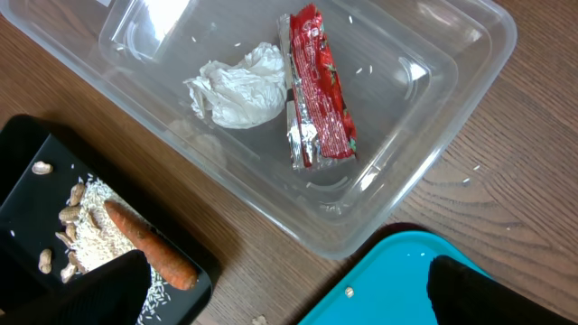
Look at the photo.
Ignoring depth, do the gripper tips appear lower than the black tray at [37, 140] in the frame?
Yes
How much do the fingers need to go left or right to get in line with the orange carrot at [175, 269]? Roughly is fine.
0.11 m left
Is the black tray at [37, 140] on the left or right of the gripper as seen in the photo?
Left
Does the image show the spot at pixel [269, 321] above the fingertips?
No
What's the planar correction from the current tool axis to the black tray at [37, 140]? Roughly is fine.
0.28 m left, then 0.05 m down
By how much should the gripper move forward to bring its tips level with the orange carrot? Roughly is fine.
Roughly 0.14 m
